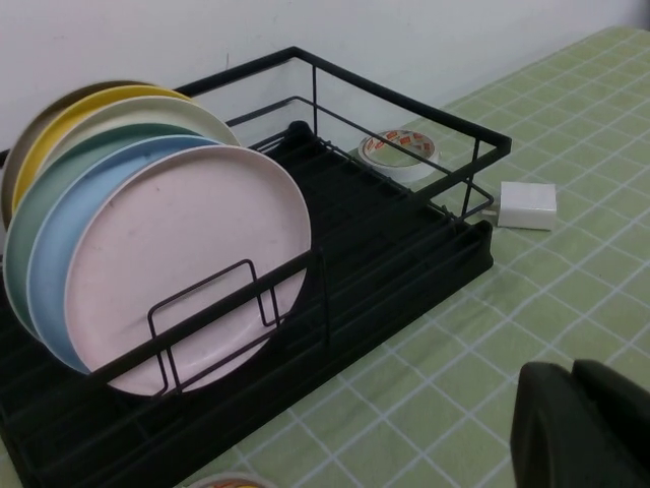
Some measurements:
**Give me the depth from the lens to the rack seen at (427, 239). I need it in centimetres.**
55.4

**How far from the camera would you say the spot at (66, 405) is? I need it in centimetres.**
35.9

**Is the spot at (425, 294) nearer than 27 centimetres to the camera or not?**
no

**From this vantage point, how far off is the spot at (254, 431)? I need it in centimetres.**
47.2

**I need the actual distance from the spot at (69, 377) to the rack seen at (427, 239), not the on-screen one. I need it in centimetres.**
32.9

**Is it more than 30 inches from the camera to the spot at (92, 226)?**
no

